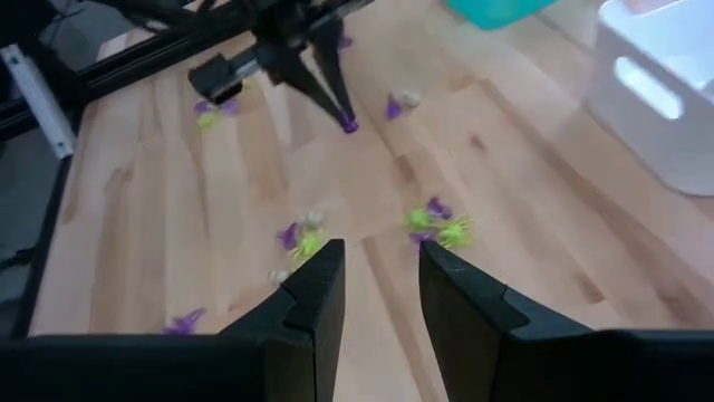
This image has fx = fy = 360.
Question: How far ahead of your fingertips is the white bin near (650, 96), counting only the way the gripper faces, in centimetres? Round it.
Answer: About 14 cm.

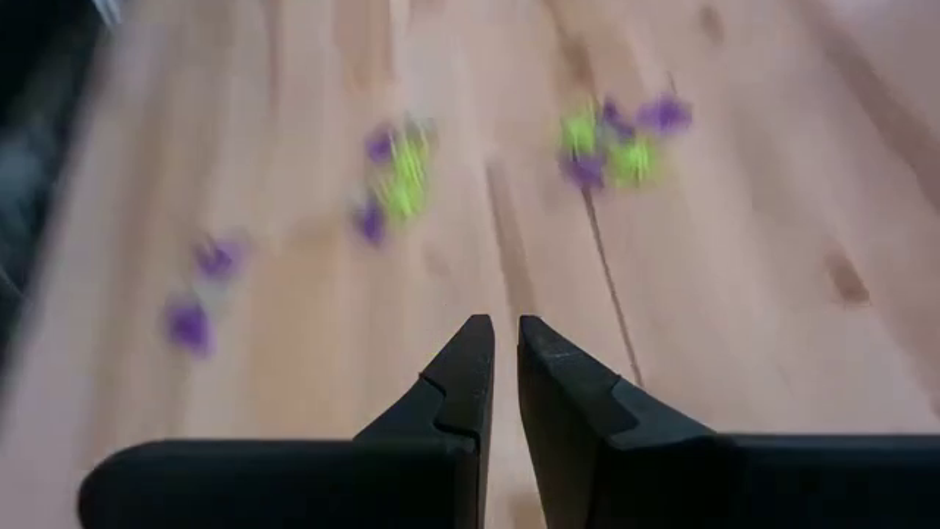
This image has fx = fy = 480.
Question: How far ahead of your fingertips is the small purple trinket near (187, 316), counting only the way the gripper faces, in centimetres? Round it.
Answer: About 14 cm.

